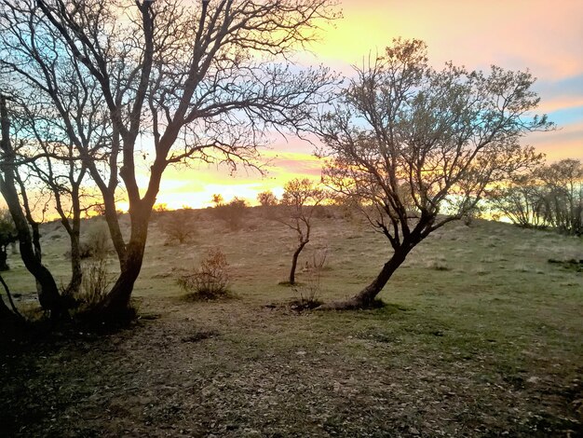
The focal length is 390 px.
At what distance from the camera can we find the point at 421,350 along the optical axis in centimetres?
831

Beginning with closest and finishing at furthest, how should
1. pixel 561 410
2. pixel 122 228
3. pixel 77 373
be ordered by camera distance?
pixel 561 410
pixel 77 373
pixel 122 228

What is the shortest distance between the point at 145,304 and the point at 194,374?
7543mm

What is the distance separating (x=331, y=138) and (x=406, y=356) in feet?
21.9

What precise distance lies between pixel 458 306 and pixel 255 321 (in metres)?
7.76

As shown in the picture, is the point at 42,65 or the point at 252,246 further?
the point at 252,246

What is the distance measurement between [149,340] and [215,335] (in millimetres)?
1516

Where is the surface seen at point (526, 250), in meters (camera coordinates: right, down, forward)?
(20.21, 2.68, 33.25)

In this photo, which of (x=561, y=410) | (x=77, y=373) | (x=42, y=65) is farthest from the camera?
(x=42, y=65)

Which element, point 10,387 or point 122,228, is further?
point 122,228

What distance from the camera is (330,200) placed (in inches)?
554

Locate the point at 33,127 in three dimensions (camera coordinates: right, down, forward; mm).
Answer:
(-5288, -1877, 7918)

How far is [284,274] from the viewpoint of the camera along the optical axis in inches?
955

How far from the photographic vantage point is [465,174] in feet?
37.5

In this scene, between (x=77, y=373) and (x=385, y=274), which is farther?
(x=385, y=274)

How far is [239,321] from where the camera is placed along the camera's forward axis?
35.4ft

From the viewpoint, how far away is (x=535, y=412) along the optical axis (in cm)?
548

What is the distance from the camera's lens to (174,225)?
143 feet

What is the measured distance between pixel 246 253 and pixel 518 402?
29.9 meters

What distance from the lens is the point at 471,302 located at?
1510 cm

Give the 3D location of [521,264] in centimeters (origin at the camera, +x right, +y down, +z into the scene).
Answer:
(1576, 310, 2656)

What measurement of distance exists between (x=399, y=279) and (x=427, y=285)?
2.62m

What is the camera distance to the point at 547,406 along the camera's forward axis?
223 inches
